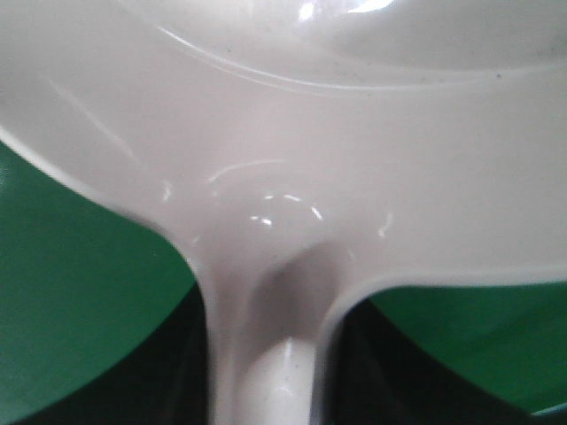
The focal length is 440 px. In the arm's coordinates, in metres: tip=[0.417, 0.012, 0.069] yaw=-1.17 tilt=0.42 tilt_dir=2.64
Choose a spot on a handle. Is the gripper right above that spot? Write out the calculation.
Handle: at (267, 373)
Where the gripper would land: (271, 302)
Error right in the picture ~ 0.006 m
Error up in the picture ~ -0.001 m
Picture right, in the arm's axes = (cos(yaw), sin(yaw)) = (cos(-1.17), sin(-1.17)) = (0.390, -0.921)
Picture up, in the arm's axes = (-sin(yaw), cos(yaw)) = (0.921, 0.390)
Move = error right * picture right + error up * picture up = 0.006 * (0.390, -0.921) + (-0.001) * (0.921, 0.390) = (0.001, -0.006) m
Goal = tip + move = (0.417, 0.012) + (0.001, -0.006) = (0.418, 0.006) m
Distance to move = sqrt(0.001**2 + (-0.006)**2) = 0.006 m
Lined up (within 0.02 m)? 0.006 < 0.02, so yes
